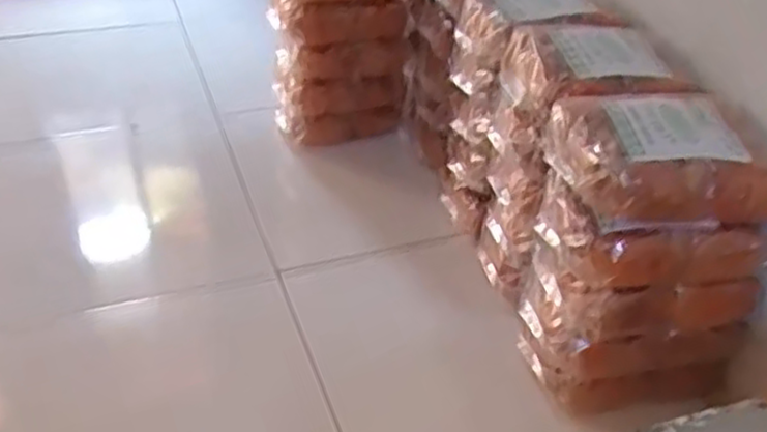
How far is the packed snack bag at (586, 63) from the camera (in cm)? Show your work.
Endpoints: (500, 86), (666, 61)
Actual size ~ 16.9 cm
Size in pixels = sqrt((666 - 500)**2 + (86 - 61)**2) = 168 px
Focal length ~ 760 px
Distance = focal length * actual size / size in pixels = 760 * 16.9 / 168 = 76.5 cm
